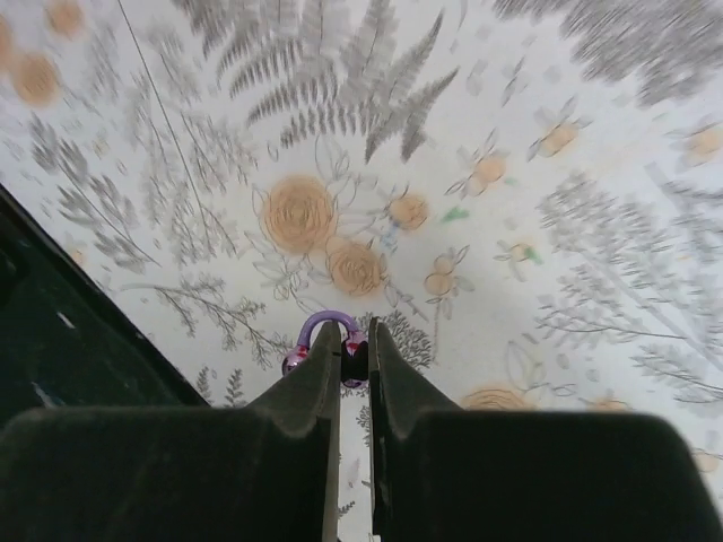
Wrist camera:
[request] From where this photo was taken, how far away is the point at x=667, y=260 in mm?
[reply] 204
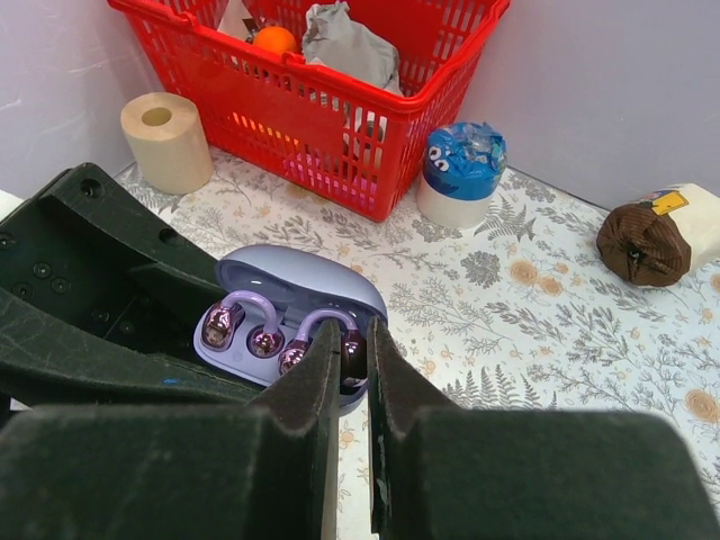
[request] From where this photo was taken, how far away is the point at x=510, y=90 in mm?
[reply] 677
